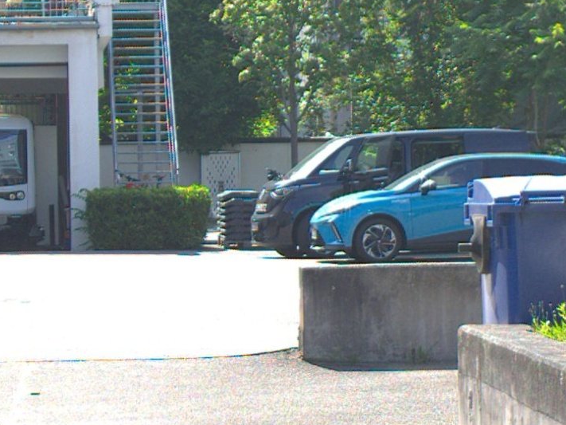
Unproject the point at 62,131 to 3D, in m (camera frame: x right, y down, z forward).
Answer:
(-4.21, -1.53, 51.97)

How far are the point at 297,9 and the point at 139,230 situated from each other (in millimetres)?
9157

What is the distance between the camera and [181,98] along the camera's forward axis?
56182 mm

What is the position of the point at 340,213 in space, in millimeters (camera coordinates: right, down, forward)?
(828, 14, 39633)

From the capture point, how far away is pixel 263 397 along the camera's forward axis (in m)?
17.0

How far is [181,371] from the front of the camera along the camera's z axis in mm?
18660

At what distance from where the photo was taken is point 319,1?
2139 inches

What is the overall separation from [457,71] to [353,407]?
38.8 metres

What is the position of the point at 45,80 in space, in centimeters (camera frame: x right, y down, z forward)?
(-462, -255, 5307)

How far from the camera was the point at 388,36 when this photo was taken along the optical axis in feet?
183

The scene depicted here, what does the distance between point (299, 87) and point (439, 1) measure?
3.27 meters

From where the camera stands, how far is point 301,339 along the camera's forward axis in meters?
22.8

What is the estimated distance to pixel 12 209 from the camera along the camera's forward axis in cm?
4901

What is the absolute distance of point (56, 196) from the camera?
49.2m

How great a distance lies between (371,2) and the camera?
54.8m
